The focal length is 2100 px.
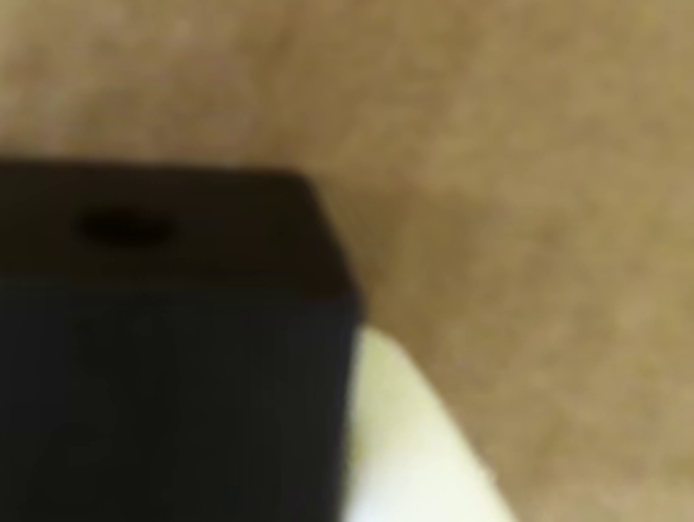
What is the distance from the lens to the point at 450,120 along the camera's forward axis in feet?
0.379

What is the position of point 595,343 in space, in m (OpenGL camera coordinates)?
(0.014, -0.005, -0.123)

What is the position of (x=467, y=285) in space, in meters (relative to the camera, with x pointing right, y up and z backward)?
(0.007, -0.001, -0.120)

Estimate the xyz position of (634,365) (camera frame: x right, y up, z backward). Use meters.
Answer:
(0.017, -0.006, -0.124)

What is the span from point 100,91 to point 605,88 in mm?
28

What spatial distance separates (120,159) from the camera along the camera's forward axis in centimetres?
11.5

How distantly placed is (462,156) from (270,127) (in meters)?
0.011

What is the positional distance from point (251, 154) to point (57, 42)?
1.2 centimetres

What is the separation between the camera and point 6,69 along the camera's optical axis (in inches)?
4.43

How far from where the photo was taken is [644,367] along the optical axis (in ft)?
0.406

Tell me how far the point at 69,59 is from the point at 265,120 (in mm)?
11

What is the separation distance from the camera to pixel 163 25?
11.2 centimetres

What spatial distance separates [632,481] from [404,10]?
0.113 ft

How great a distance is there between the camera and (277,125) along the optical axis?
0.377 ft

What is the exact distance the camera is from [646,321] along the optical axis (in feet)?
0.401

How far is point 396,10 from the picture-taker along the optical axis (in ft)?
0.368

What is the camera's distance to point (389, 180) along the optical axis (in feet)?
0.383
